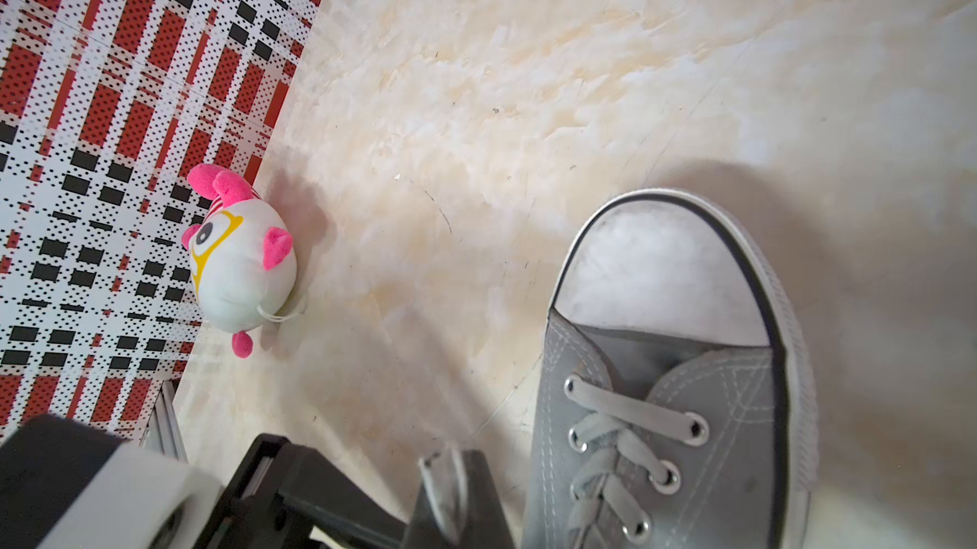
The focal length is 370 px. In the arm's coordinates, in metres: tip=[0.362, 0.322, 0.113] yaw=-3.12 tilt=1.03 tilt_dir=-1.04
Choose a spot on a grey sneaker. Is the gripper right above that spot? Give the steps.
Grey sneaker: at (675, 473)
Going straight down, the gripper lands at: (555, 467)
Offset right in the picture ≈ 0.040 m
Offset up in the picture ≈ 0.001 m
Picture right, in the arm's axes = (cos(yaw), sin(yaw)) = (cos(-3.12), sin(-3.12)) = (-1.000, -0.022)
Picture up, in the arm's axes = (-sin(yaw), cos(yaw)) = (0.022, -1.000)
Move = offset right × picture right + offset up × picture up = 0.040 × (-1.000, -0.022) + 0.001 × (0.022, -1.000) = (-0.040, -0.002) m
Goal = tip + move = (0.362, 0.322) + (-0.040, -0.002) = (0.322, 0.320) m
Length of the move = √((-0.040)² + (-0.002)²) = 0.040 m
Lined up (within 0.02 m)? 0.040 ≥ 0.02, so no
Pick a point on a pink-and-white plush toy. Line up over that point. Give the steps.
Pink-and-white plush toy: at (241, 245)
Going straight down, the gripper lands at: (555, 467)
Offset right in the picture ≈ -0.268 m
Offset up in the picture ≈ 0.154 m
Picture right, in the arm's axes = (cos(yaw), sin(yaw)) = (cos(-3.12), sin(-3.12)) = (-1.000, -0.022)
Picture up, in the arm's axes = (-sin(yaw), cos(yaw)) = (0.022, -1.000)
Move = offset right × picture right + offset up × picture up = -0.268 × (-1.000, -0.022) + 0.154 × (0.022, -1.000) = (0.271, -0.148) m
Goal = tip + move = (0.362, 0.322) + (0.271, -0.148) = (0.633, 0.174) m
Length of the move = √(0.271² + (-0.148)²) = 0.309 m
Lined up to begin with (within 0.02 m)? 0.309 ≥ 0.02, so no
